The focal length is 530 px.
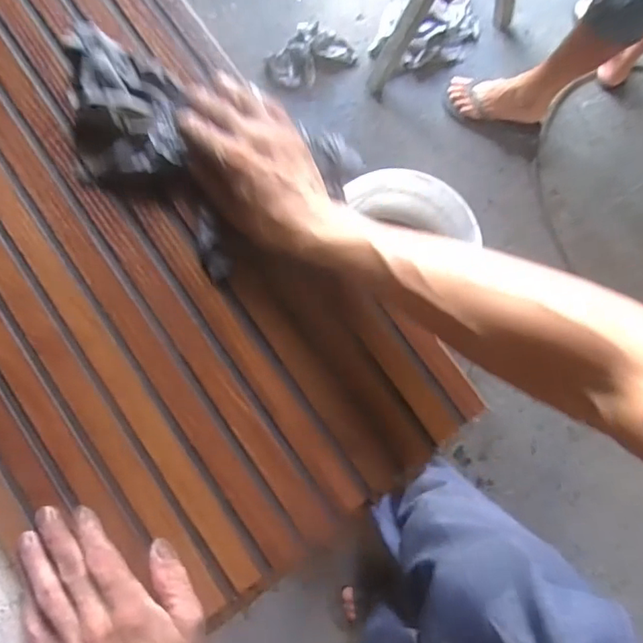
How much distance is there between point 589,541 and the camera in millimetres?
1144

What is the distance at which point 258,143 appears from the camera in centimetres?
39.9

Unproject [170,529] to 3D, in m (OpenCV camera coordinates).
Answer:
(-0.115, 0.158, 0.400)

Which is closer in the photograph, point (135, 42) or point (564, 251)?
point (135, 42)

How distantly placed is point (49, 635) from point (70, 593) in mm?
32

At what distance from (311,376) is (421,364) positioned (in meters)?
0.091

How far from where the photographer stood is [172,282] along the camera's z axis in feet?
1.444

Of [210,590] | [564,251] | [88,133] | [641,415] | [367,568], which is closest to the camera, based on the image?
[641,415]

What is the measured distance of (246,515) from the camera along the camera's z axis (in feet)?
1.346

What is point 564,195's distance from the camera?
1.282 meters

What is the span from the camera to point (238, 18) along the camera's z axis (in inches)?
52.39

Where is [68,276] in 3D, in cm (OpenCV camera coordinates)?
(-20.9, -3.7, 43.5)

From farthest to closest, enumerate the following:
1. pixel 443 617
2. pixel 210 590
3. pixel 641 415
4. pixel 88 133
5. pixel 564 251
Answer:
pixel 564 251
pixel 443 617
pixel 88 133
pixel 210 590
pixel 641 415

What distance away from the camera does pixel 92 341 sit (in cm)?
42.8

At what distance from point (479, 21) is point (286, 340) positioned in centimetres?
128.5

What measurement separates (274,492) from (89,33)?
0.413 m

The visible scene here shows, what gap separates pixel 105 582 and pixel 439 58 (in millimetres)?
1374

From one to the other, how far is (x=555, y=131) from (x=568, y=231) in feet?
0.847

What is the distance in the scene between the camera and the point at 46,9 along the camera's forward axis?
1.558 feet

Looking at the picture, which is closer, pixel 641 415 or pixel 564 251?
pixel 641 415

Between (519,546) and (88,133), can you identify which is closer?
(88,133)

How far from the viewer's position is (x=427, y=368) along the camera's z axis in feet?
1.427

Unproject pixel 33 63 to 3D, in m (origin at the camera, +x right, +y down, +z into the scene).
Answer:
(-0.255, -0.228, 0.465)
